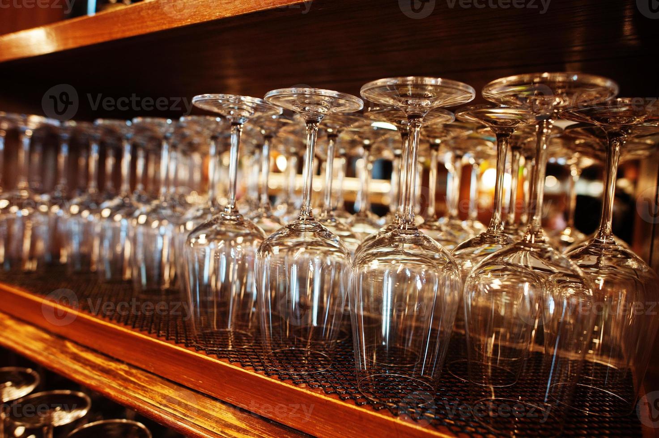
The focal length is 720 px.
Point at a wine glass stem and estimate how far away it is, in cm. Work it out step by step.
Location: (539, 176)
Endpoints: (533, 234), (547, 119)
Apparent size = √((547 − 533)² + (234 − 119)²) = 116 px
True size ≈ 6.9 cm
Depth = focal length × true size ÷ apparent size = 720 × 6.9 ÷ 116 = 42.8 cm
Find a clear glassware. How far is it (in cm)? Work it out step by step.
Location: (530, 289)
Endpoints: (516, 434), (551, 73)
Apparent size = √((551 − 516)² + (434 − 73)²) = 363 px
True size ≈ 20.8 cm
Depth = focal length × true size ÷ apparent size = 720 × 20.8 ÷ 363 = 41.3 cm
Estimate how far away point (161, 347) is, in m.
0.501
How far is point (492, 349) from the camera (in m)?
0.436
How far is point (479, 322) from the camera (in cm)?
43.3
